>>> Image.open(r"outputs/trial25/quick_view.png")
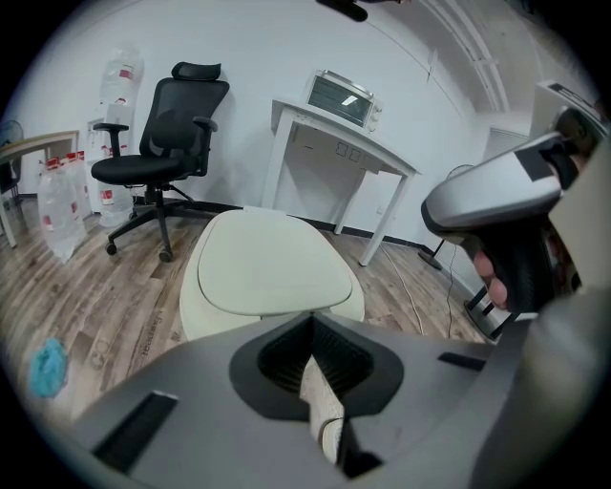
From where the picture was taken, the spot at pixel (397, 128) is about 1.02 m away.
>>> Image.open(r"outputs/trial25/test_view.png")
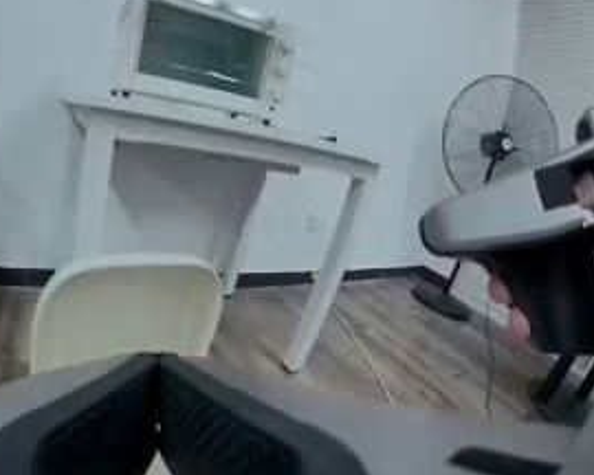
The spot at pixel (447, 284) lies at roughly 2.42 m from the camera.
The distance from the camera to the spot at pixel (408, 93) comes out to 1.90 m.
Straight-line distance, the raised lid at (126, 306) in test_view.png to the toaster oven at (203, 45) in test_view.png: 0.62 m.
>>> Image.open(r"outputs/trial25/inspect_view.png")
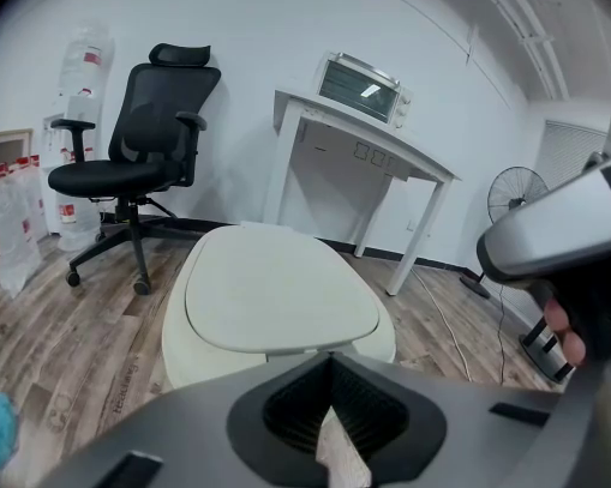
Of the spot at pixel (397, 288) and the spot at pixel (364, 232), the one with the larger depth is the spot at pixel (364, 232).
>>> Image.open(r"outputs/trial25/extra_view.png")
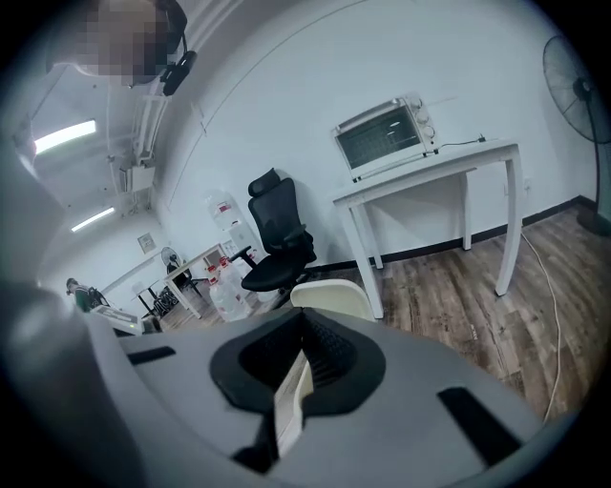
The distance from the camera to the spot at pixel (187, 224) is 2.42 m.
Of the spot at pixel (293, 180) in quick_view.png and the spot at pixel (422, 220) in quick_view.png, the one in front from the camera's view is the spot at pixel (293, 180) in quick_view.png.
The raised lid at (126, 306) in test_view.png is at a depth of 0.27 m.
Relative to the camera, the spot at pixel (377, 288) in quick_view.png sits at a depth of 0.85 m.
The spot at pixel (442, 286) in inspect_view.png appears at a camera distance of 1.26 m.
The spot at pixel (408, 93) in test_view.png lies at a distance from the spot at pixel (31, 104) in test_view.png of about 1.90 m.
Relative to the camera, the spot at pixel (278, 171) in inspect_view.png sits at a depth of 0.58 m.
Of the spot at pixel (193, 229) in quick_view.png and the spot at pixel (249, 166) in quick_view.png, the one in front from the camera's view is the spot at pixel (193, 229) in quick_view.png.
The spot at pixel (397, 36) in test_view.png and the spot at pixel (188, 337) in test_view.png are 1.90 m apart.
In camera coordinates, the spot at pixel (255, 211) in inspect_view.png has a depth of 1.17 m.
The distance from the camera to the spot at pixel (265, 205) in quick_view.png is 0.61 m.
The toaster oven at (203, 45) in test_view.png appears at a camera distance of 0.64 m.
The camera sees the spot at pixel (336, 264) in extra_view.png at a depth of 1.37 m.
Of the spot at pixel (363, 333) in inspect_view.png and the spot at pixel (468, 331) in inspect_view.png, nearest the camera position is the spot at pixel (363, 333) in inspect_view.png.
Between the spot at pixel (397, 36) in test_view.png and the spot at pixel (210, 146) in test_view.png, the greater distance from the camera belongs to the spot at pixel (397, 36) in test_view.png.
